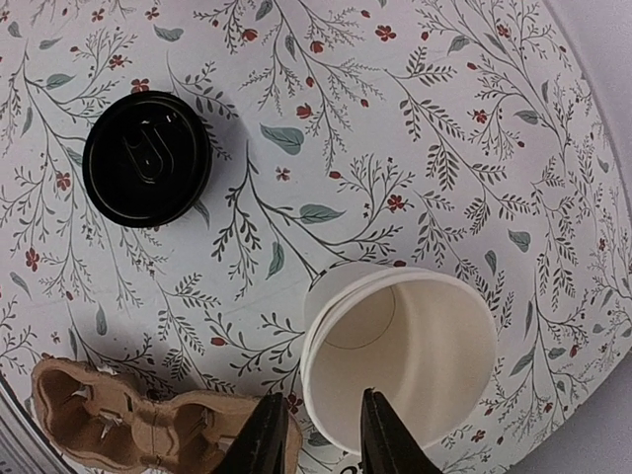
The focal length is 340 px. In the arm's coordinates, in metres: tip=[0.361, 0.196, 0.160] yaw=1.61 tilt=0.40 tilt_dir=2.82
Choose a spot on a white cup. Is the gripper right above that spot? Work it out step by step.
White cup: pixel (380, 330)
Going straight down, the gripper lands at: (311, 369)
Error right in the image ~ 0.065 m
Error up in the image ~ -0.030 m (measured parallel to the ground, though from here the point appears above the landing spot)
Image right, in the arm's axes = (cos(yaw), sin(yaw)) = (cos(1.61), sin(1.61)) = (-0.039, 0.999)
Image up, in the arm's axes = (-sin(yaw), cos(yaw)) = (-0.999, -0.039)
Move = error right * image right + error up * image up = 0.065 * (-0.039, 0.999) + (-0.030) * (-0.999, -0.039) = (0.027, 0.066) m
New position = tip + move = (0.361, 0.196) + (0.027, 0.066) = (0.388, 0.262) m
Length of the move = sqrt(0.027**2 + 0.066**2) = 0.071 m
Lined up (within 0.02 m)? 0.071 >= 0.02, so no
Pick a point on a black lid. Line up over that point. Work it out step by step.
Black lid: pixel (145, 152)
Going straight down, the gripper lands at: (311, 369)
Error right in the image ~ -0.098 m
Error up in the image ~ 0.103 m
Image right, in the arm's axes = (cos(yaw), sin(yaw)) = (cos(1.61), sin(1.61)) = (-0.039, 0.999)
Image up, in the arm's axes = (-sin(yaw), cos(yaw)) = (-0.999, -0.039)
Move = error right * image right + error up * image up = -0.098 * (-0.039, 0.999) + 0.103 * (-0.999, -0.039) = (-0.099, -0.102) m
New position = tip + move = (0.361, 0.196) + (-0.099, -0.102) = (0.262, 0.094) m
Length of the move = sqrt((-0.099)**2 + (-0.102)**2) = 0.142 m
Lined up to begin with (within 0.02 m)? 0.142 >= 0.02, so no
